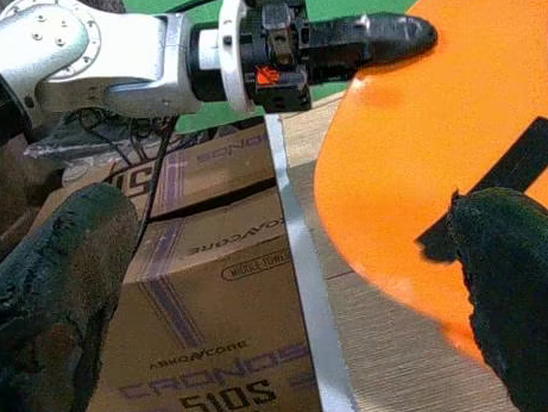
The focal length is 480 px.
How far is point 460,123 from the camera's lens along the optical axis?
235mm

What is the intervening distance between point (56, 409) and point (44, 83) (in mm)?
225

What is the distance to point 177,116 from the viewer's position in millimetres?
299

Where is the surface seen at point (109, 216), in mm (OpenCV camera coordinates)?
(-31, 2, 90)

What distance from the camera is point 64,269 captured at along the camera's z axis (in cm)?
7.1

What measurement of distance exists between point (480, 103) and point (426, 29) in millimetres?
48

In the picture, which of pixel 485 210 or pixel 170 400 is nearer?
pixel 485 210

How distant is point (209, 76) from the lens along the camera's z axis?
0.266 meters

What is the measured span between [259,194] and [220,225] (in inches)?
3.07

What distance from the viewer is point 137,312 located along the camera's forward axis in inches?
25.49

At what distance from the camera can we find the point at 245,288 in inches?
24.82

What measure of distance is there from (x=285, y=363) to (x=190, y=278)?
211 mm

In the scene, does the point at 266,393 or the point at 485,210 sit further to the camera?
the point at 266,393

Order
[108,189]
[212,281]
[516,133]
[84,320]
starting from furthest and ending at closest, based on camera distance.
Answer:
[212,281]
[516,133]
[108,189]
[84,320]

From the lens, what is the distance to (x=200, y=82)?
0.269m

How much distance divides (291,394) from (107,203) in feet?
2.415

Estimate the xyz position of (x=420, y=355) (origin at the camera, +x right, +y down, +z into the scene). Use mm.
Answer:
(65, 66, 221)

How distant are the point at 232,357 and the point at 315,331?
0.487m

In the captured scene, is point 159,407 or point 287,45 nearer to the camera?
point 287,45

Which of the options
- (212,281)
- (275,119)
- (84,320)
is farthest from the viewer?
(212,281)

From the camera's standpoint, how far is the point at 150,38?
0.264 m

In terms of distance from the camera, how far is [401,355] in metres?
0.224

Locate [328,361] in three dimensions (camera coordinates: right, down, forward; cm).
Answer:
(2.6, 7.3, 23.3)
